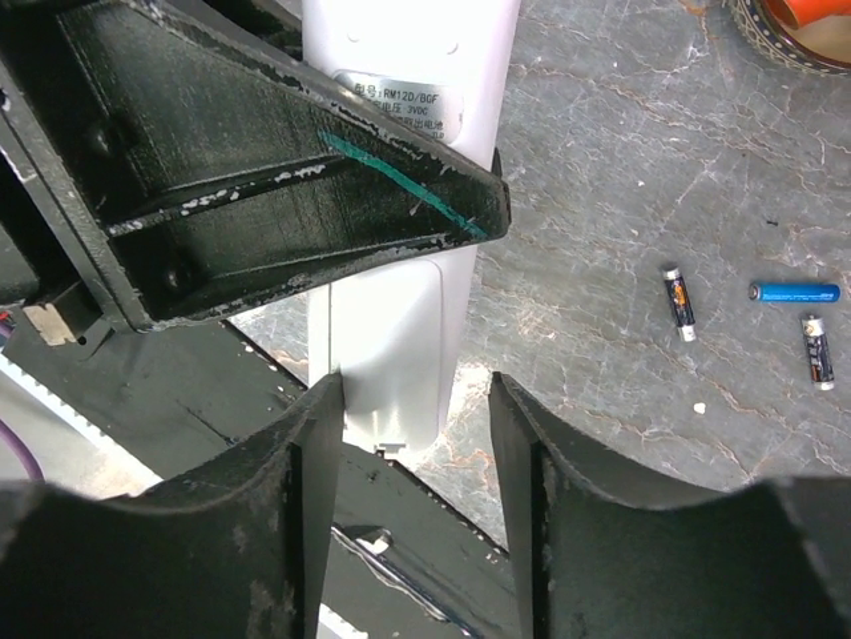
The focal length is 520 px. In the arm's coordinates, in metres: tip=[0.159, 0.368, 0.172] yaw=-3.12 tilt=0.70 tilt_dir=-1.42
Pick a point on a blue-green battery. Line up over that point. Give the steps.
Blue-green battery: at (763, 292)
Going straight down, the gripper lands at: (415, 384)
Offset right in the picture ≈ 0.173 m
Offset up in the picture ≈ 0.007 m
Picture right, in the arm's axes = (cos(yaw), sin(yaw)) = (cos(-3.12), sin(-3.12)) = (-1.000, -0.022)
Picture up, in the arm's axes = (-sin(yaw), cos(yaw)) = (0.022, -1.000)
Move = offset right * picture right + offset up * picture up = 0.173 * (-1.000, -0.022) + 0.007 * (0.022, -1.000) = (-0.173, -0.011) m
Target = tip + move = (0.159, 0.368) + (-0.173, -0.011) = (-0.014, 0.357) m
Distance to move = sqrt((-0.173)^2 + (-0.011)^2) = 0.173 m
Lined up before the move (within 0.02 m)? 0.173 >= 0.02, so no
